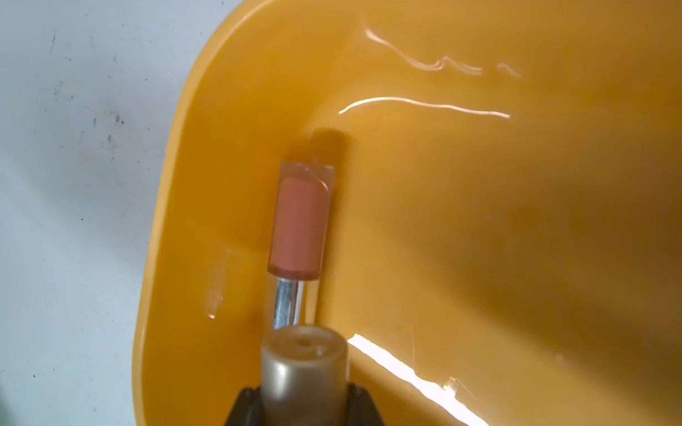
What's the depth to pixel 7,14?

I'd estimate 29.6 centimeters.

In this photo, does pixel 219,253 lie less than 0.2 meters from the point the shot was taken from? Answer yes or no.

Yes.

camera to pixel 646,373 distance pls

Looks like 12.0 centimeters.

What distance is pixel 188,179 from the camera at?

I'd say 11.9 centimeters.

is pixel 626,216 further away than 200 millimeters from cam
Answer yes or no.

No.

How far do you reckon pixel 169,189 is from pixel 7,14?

About 34.4 centimeters, straight-line.

